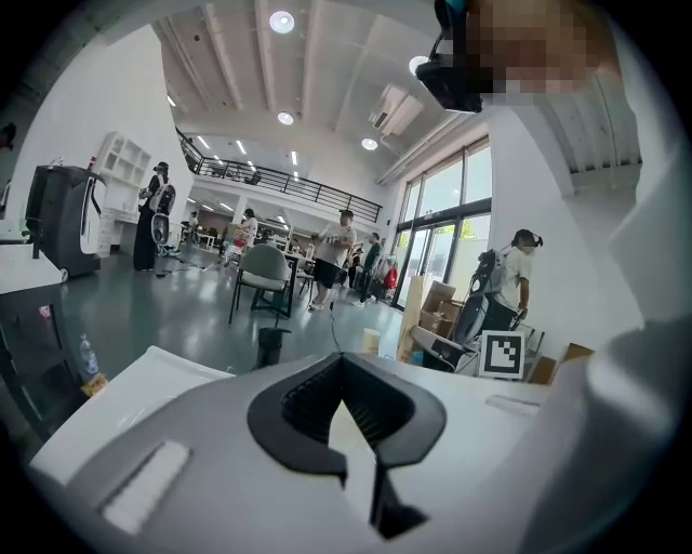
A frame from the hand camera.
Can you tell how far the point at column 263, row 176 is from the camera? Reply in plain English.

Roughly 5.85 m from the viewpoint.

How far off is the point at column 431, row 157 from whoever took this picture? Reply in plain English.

The camera is 3.83 m from the point at column 431, row 157.

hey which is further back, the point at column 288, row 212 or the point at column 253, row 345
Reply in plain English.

The point at column 288, row 212, by depth.

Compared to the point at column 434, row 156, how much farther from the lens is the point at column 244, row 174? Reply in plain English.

Roughly 1.69 m farther from the camera.

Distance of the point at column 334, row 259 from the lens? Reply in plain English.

About 2.39 m.

